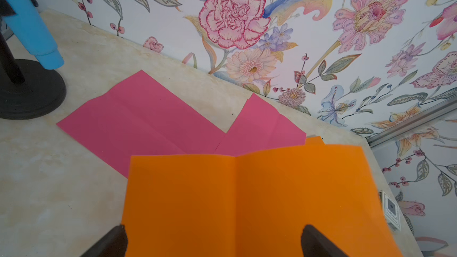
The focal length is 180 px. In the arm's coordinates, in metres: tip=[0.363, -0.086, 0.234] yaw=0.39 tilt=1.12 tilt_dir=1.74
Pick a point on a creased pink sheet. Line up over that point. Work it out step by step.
Creased pink sheet: at (138, 119)
Where the gripper would land: (153, 256)
Offset right in the image ~ -0.072 m
Offset up in the image ~ 0.218 m
Image right, in the arm's axes = (cos(yaw), sin(yaw)) = (cos(0.39), sin(0.39)) = (0.925, 0.380)
Image up, in the arm's axes = (-sin(yaw), cos(yaw)) = (-0.380, 0.925)
Move = offset right * image right + offset up * image up = -0.072 * (0.925, 0.380) + 0.218 * (-0.380, 0.925) = (-0.149, 0.174) m
Target = tip + move = (0.363, -0.086) + (-0.149, 0.174) = (0.214, 0.088) m
Distance to move = sqrt((-0.149)**2 + 0.174**2) = 0.229 m
Lined up to begin with (within 0.02 m)? 0.229 >= 0.02, so no
